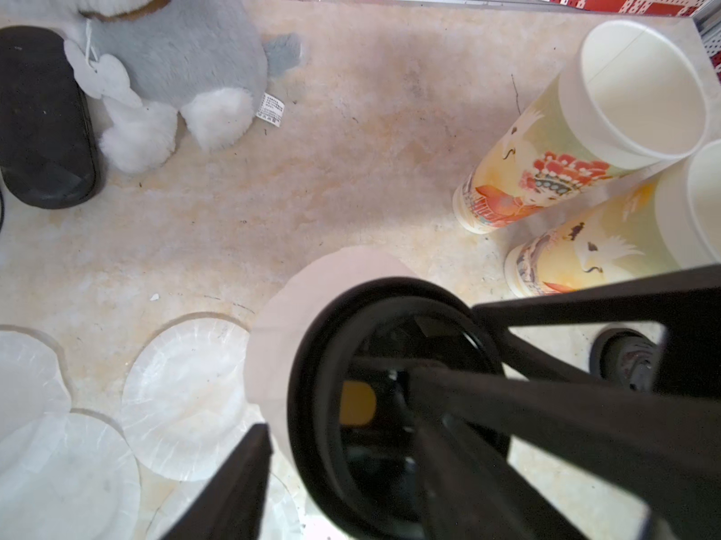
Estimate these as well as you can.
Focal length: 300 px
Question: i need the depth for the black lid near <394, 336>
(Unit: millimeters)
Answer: I'd estimate 109 mm.

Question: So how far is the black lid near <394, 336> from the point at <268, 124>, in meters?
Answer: Around 0.285 m.

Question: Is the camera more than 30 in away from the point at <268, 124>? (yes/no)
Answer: no

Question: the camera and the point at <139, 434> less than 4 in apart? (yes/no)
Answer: no

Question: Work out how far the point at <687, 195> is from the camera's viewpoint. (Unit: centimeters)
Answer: 18.1 cm or so.

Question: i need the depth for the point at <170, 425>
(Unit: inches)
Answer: Roughly 9.4 in.

